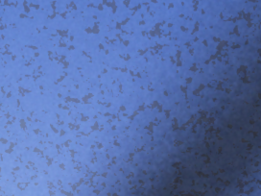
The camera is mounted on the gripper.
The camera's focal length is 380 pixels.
Range to pixel (141, 111)? Round it. Spell it out.
Answer: Twenty-two centimetres.
Range to pixel (189, 172)? Round it. Spell it out.
Answer: Twenty-three centimetres.
Range to pixel (143, 85)? Round it. Spell it out.
Answer: Twenty-one centimetres.
Range to pixel (17, 51)? Round it. Spell it out.
Answer: Twenty-one centimetres.
Range to pixel (159, 144)? Round it. Spell it out.
Answer: Twenty-two centimetres.
Range to pixel (47, 183)? Round it. Spell it out.
Answer: Twenty-four centimetres.
Please determine how far apart pixel (159, 144) and pixel (143, 85) are. Round it. Spell it out.
Answer: Four centimetres.
